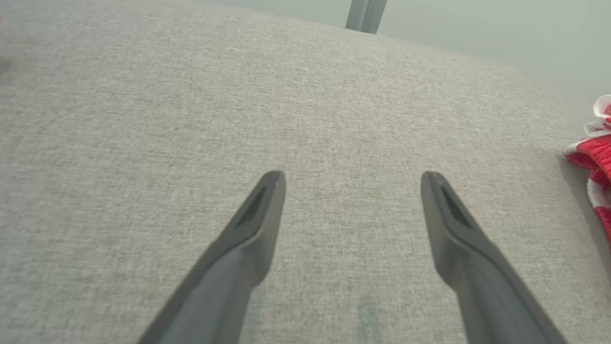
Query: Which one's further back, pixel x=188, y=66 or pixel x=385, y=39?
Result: Pixel x=385, y=39
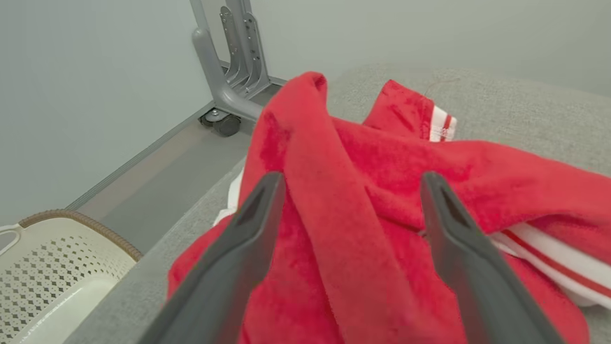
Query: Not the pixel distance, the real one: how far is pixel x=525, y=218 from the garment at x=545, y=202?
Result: 1.0 centimetres
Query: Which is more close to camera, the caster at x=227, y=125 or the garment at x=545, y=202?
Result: The garment
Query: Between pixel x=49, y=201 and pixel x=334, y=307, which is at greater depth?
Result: Pixel x=49, y=201
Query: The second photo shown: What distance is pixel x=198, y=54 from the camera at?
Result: 74.6 centimetres
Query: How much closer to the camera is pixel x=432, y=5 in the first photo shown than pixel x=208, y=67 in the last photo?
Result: 12.3 centimetres
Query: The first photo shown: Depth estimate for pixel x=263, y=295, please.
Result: 13.6 centimetres
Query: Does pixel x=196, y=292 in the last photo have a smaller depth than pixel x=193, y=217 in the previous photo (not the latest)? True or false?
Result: True
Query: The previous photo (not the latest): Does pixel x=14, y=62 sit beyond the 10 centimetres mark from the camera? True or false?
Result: True
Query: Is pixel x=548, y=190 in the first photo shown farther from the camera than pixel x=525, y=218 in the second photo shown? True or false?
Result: True
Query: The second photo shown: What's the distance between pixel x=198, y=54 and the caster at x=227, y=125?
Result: 17.5 centimetres
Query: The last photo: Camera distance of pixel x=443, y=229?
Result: 7.9 centimetres
